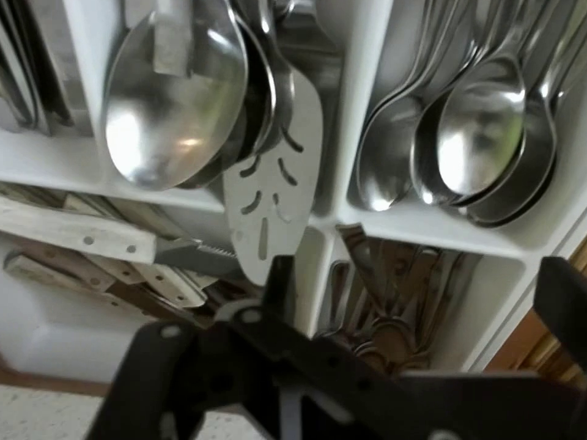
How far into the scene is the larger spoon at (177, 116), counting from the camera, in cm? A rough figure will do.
The distance from the camera to the larger spoon at (177, 116) is 21 cm.
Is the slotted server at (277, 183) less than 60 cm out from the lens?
yes
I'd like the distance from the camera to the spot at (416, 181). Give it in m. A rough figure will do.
In camera coordinates, the spot at (416, 181) has a depth of 0.24 m.
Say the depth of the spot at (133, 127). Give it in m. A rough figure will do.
The spot at (133, 127) lies at roughly 0.21 m from the camera.
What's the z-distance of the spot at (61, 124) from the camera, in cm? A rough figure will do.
From the viewpoint of this photo, the spot at (61, 124) is 26 cm away.
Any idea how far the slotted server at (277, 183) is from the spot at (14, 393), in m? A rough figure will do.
The slotted server at (277, 183) and the spot at (14, 393) sit about 0.17 m from each other.
